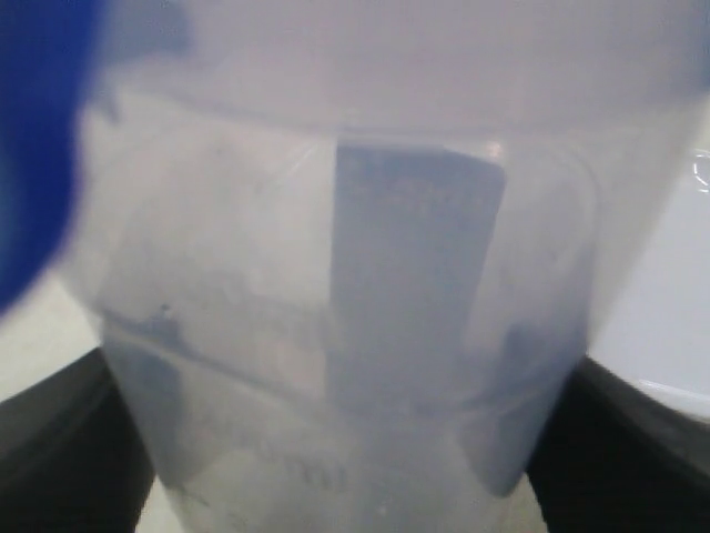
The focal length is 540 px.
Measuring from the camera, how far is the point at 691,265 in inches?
9.69

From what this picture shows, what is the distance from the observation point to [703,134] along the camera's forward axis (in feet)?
1.11

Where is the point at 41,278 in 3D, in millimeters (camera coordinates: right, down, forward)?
(-147, 17, 260)

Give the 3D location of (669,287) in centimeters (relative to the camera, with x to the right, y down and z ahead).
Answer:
(13.6, 1.9, 23.6)

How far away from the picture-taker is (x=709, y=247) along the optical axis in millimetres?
256

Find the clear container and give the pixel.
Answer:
(366, 334)

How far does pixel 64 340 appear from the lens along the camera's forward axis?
0.23 m

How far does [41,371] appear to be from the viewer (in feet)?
0.71

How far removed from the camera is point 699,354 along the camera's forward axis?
0.21 metres

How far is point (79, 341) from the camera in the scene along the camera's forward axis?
0.23 metres

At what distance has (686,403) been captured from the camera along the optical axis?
190 mm
